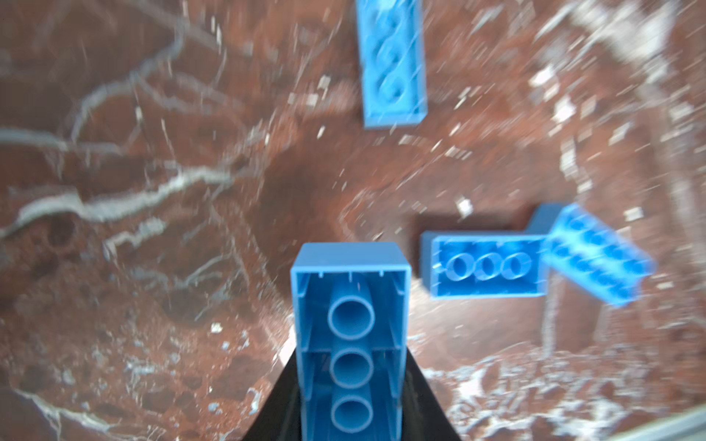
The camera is 6 inches above the table.
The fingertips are 2 inches off the table.
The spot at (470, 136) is 0 inches above the table.
